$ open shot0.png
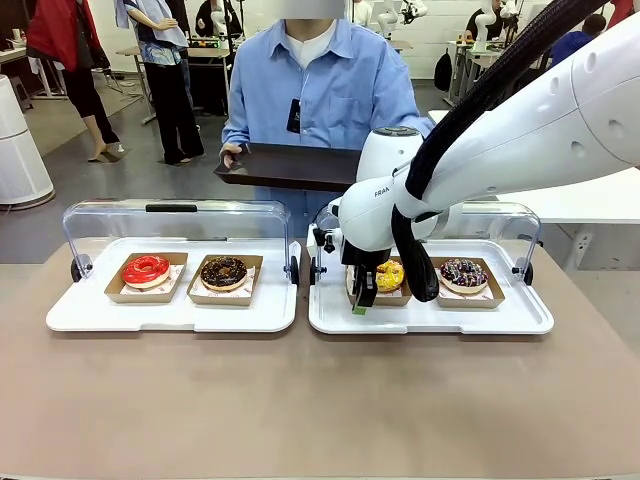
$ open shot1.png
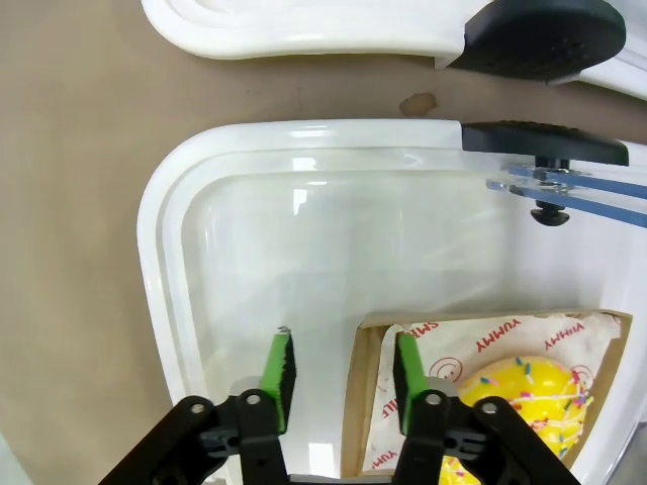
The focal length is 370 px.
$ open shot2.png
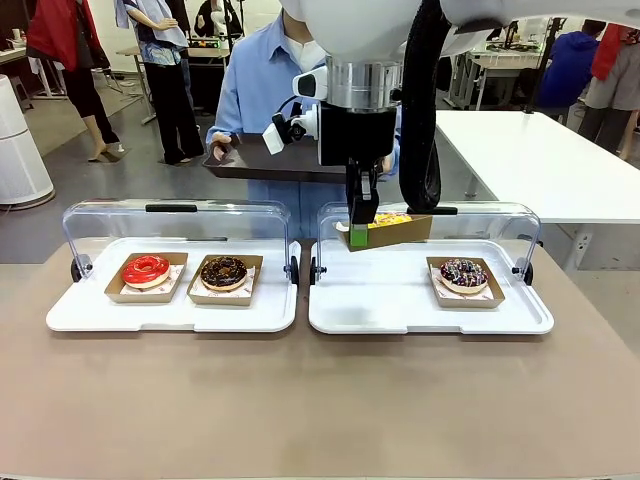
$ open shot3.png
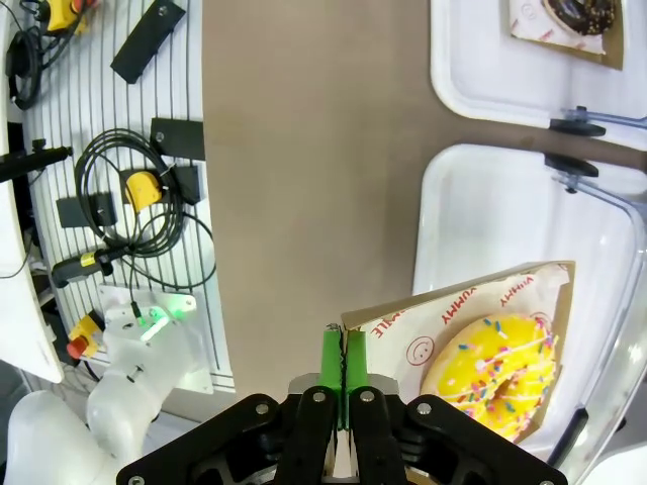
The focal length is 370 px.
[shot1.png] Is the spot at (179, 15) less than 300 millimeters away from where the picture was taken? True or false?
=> true
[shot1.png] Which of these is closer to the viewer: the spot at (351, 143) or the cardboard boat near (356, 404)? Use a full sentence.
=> From the camera's viewpoint, the closer of the spot at (351, 143) and the cardboard boat near (356, 404) is the spot at (351, 143).
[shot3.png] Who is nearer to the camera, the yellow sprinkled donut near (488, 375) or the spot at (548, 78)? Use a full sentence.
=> Of the two, the yellow sprinkled donut near (488, 375) and the spot at (548, 78), the one nearest the camera is the yellow sprinkled donut near (488, 375).
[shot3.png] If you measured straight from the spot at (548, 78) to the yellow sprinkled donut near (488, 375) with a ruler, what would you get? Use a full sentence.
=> Measured point to point, the spot at (548, 78) and the yellow sprinkled donut near (488, 375) are 319 millimeters apart.
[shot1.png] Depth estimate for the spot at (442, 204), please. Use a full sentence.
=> From where the picture was taken, the spot at (442, 204) is about 147 millimeters away.
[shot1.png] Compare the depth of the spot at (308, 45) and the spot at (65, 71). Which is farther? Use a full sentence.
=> Of the spot at (308, 45) and the spot at (65, 71), the one farther from the camera is the spot at (65, 71).
